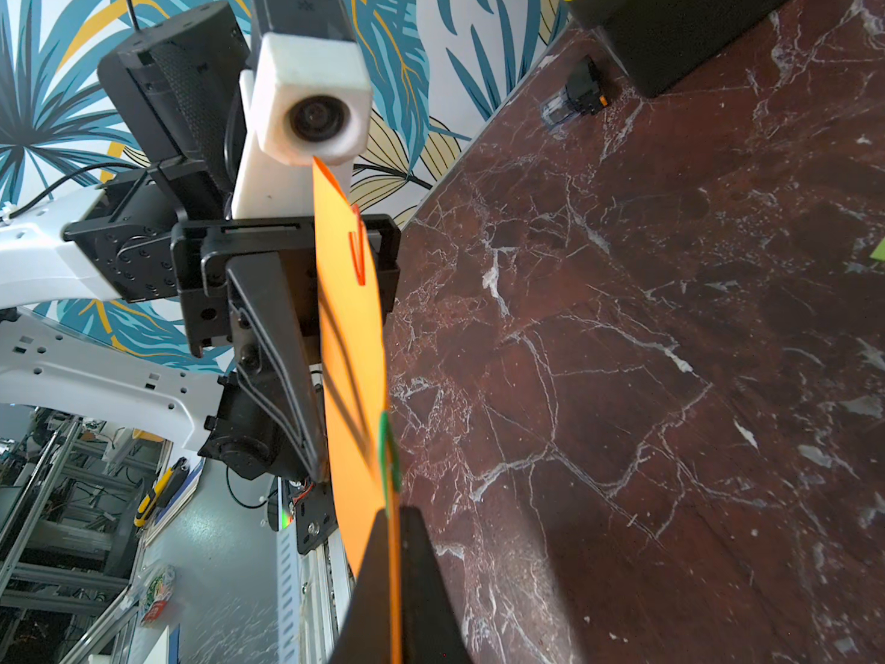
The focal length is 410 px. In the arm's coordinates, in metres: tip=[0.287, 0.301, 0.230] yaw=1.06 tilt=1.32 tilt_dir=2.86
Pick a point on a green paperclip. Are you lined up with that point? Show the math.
Green paperclip: at (390, 454)
Going straight down, the gripper lands at: (679, 636)
Offset right in the image ≈ 0.013 m (measured in the arm's xy plane; from this camera angle, the point appears left of the landing spot)
Offset up in the image ≈ 0.007 m
Image right, in the arm's axes = (cos(yaw), sin(yaw)) = (cos(1.06), sin(1.06)) = (0.489, 0.872)
Image up, in the arm's axes = (-sin(yaw), cos(yaw)) = (-0.872, 0.489)
Move = offset right · image right + offset up · image up = 0.013 · (0.489, 0.872) + 0.007 · (-0.872, 0.489) = (0.000, 0.015) m
Goal = tip + move = (0.287, 0.301) + (0.000, 0.015) = (0.287, 0.316) m
Length of the move = √(0.000² + 0.015²) = 0.015 m
Lined up (within 0.02 m)? 0.015 < 0.02, so yes
